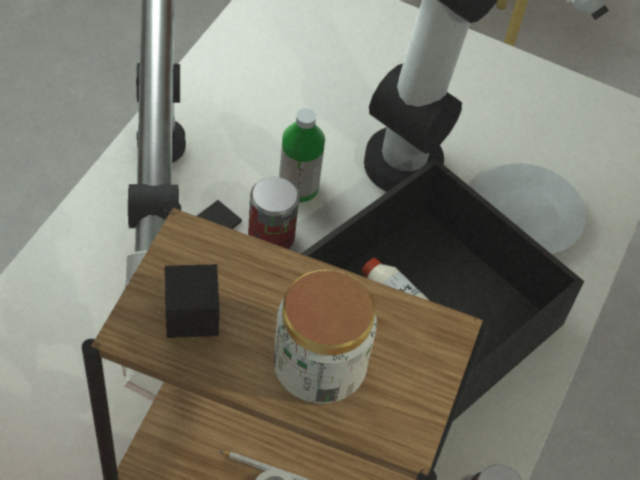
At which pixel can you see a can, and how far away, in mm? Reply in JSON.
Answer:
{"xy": [274, 211], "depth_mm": 1696}

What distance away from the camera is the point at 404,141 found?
1.805 meters

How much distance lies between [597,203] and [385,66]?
1.472 feet

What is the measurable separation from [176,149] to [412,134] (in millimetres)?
386

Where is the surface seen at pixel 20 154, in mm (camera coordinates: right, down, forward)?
(-731, -209, 2794)

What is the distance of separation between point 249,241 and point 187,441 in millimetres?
296

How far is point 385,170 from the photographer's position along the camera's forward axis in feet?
6.096

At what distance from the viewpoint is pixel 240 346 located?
1.018 metres

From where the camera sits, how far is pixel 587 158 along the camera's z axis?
1.957 m

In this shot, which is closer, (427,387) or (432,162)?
(427,387)

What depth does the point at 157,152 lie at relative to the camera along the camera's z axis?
1550 mm

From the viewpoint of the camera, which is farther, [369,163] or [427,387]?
[369,163]

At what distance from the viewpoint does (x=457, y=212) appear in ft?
5.866

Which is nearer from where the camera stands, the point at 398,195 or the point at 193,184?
the point at 398,195

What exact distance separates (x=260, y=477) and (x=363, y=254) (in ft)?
2.054

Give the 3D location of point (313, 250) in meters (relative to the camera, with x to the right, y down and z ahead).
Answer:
(-0.009, 0.015, 1.648)

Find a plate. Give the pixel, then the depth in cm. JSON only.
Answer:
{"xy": [536, 203], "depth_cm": 188.4}

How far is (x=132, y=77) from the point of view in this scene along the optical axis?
297.4cm

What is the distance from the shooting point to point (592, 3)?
2.064 meters
